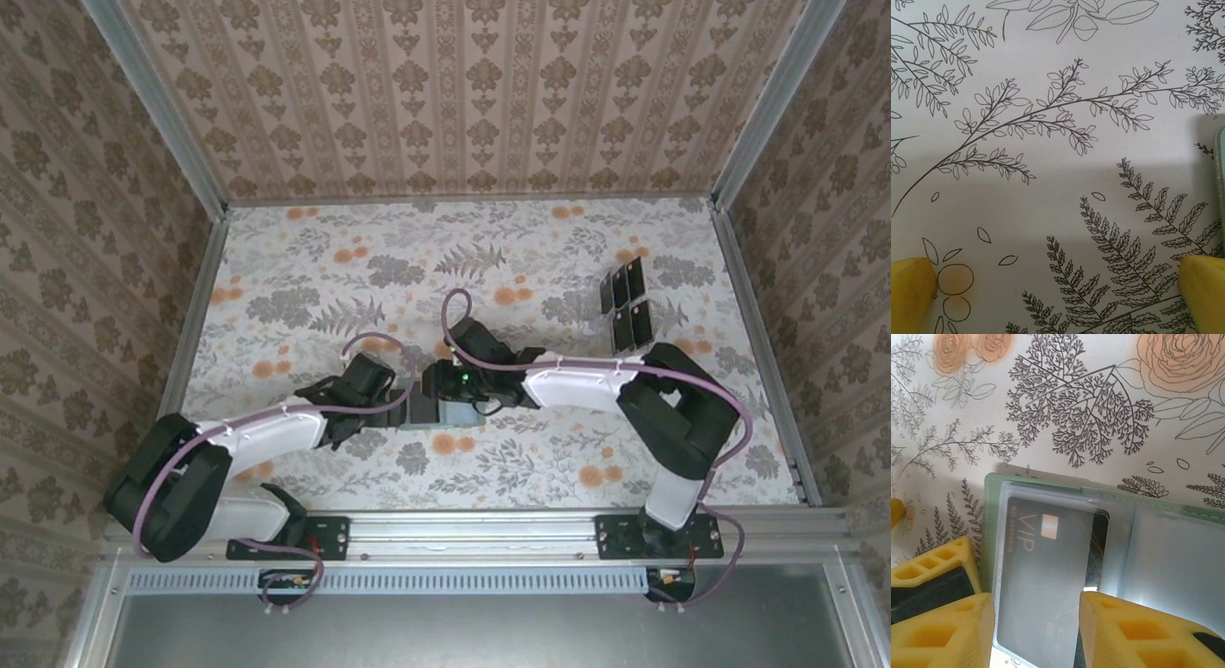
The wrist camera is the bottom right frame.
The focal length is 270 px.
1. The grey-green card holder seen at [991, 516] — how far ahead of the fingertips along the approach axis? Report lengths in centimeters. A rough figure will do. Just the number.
8
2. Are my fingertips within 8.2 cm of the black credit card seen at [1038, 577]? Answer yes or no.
Yes
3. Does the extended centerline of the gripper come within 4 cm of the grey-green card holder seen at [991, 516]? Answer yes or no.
Yes
